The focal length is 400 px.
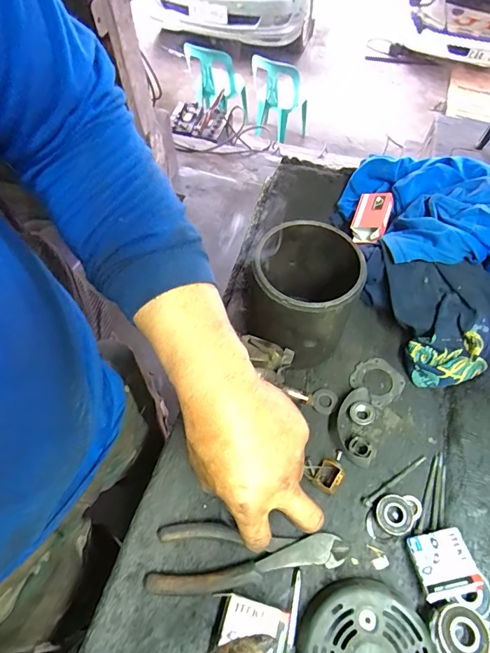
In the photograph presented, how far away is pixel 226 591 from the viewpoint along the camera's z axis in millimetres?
346

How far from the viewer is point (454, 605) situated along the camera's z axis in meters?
0.324

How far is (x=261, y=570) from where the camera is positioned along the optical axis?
35.8 centimetres

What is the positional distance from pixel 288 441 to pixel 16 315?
202 millimetres

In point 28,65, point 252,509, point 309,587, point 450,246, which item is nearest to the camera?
point 28,65

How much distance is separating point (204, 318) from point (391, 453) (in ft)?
0.841

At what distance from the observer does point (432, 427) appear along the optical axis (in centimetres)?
42.9

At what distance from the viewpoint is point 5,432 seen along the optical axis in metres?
0.234

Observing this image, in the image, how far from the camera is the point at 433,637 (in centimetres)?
31.6

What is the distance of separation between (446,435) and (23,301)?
412mm

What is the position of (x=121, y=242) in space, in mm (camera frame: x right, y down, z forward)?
(-88, -61, 299)

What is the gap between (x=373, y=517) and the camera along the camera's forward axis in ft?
1.246

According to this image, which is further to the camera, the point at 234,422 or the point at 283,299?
the point at 283,299

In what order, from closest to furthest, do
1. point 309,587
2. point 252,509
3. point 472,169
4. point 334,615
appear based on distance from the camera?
point 252,509, point 334,615, point 309,587, point 472,169

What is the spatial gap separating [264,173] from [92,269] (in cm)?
207.9

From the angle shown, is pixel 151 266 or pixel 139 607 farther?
pixel 139 607

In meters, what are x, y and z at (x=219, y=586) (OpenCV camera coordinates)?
(-0.020, 0.223, 0.349)

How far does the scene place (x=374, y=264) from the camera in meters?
0.483

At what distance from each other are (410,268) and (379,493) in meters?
0.246

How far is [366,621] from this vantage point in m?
0.325

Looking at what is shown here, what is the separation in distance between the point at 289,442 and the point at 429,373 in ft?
0.725

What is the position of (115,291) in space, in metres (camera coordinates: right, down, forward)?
(-0.097, -0.027, 0.313)

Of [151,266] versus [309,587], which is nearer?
[151,266]
